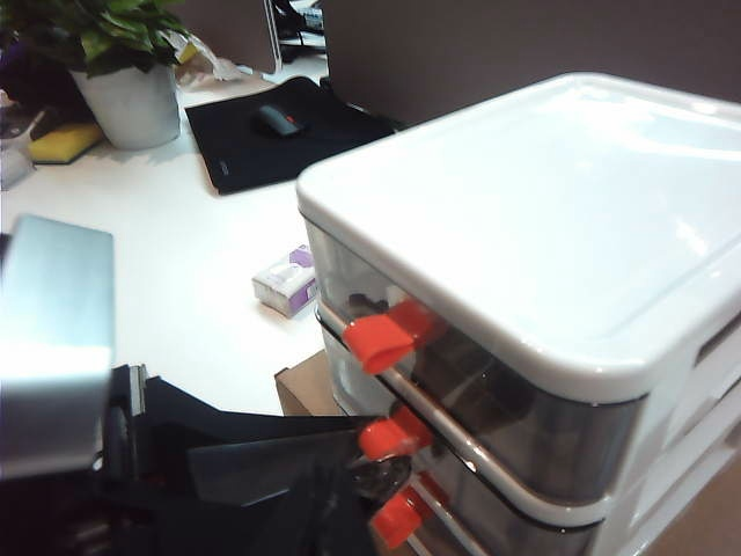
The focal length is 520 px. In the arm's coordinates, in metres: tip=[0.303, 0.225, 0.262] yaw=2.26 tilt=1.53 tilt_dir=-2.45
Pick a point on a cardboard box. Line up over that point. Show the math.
Cardboard box: at (709, 526)
Spot straight below the gripper: (327, 481)
Gap right in the image ≈ 0.149 m
Gap up in the image ≈ 0.074 m, ignoring height (the point only appears below the landing spot because of the viewpoint)
Image right, in the arm's axes = (cos(yaw), sin(yaw)) = (cos(2.26), sin(2.26)) = (-0.636, 0.772)
Image up, in the arm's axes = (-sin(yaw), cos(yaw)) = (-0.772, -0.636)
Move = gap right × image right + gap up × image up = 0.149 × (-0.636, 0.772) + 0.074 × (-0.772, -0.636) = (-0.152, 0.068) m
Target = tip + move = (0.303, 0.225) + (-0.152, 0.068) = (0.151, 0.293) m
Length of the move = √((-0.152)² + 0.068²) = 0.167 m
Lined up to begin with (within 0.02 m)? 0.167 ≥ 0.02, so no
